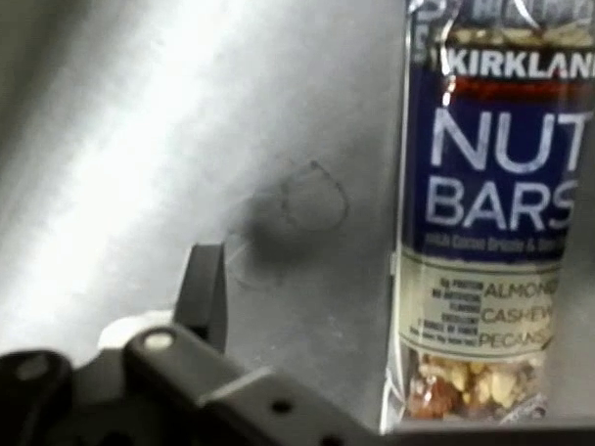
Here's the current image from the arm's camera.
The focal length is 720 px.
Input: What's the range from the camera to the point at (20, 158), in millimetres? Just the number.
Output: 169
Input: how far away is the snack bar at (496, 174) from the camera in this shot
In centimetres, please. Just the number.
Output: 14.7
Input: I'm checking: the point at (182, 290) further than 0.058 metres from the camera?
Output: yes
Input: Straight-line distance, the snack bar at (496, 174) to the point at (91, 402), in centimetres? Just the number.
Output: 8.9
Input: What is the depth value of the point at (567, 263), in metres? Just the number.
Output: 0.170
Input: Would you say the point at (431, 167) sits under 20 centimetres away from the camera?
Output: yes
